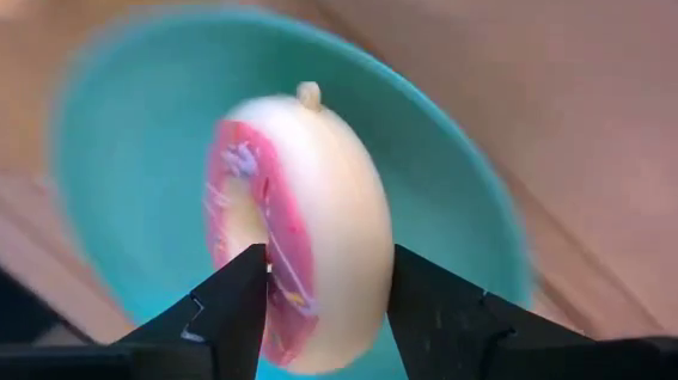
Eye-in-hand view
Prompt: Please report the distance between the fingertips and the large pink-iced toy donut near (299, 230).
Response: 2.5 centimetres from the fingertips.

